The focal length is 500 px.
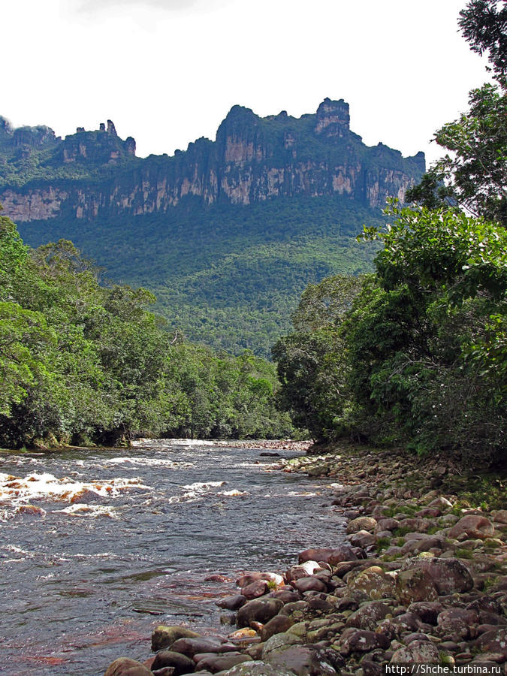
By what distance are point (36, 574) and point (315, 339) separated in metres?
26.8

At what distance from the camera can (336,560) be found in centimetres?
721

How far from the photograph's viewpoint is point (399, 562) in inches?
256

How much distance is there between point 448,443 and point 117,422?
23.2m

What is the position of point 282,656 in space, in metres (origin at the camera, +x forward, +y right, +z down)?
(4.21, 0.24, 2.66)

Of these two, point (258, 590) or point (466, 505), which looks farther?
point (466, 505)

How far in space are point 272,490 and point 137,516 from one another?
5592 millimetres

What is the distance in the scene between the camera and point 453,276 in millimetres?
6445

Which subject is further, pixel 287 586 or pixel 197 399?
pixel 197 399

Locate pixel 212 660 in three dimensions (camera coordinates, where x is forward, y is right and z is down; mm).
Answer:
(4293, -352, 2748)

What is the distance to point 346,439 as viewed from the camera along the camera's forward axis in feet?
102

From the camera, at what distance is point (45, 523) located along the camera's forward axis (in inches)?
382

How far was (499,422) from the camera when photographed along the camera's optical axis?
11109mm

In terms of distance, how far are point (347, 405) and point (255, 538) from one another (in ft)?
65.6

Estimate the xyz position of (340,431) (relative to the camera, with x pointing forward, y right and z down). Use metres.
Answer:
(30.36, 5.25, 5.63)

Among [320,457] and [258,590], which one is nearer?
[258,590]

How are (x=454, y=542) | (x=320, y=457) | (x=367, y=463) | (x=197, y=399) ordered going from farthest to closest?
(x=197, y=399) > (x=320, y=457) > (x=367, y=463) > (x=454, y=542)

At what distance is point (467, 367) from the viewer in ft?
31.6

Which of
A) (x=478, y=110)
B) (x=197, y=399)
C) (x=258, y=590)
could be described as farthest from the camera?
(x=197, y=399)

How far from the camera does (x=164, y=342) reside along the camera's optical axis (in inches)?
1599

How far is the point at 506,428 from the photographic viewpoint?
11117 mm

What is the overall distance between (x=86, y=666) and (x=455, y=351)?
1180 cm

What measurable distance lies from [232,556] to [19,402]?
15.5 meters
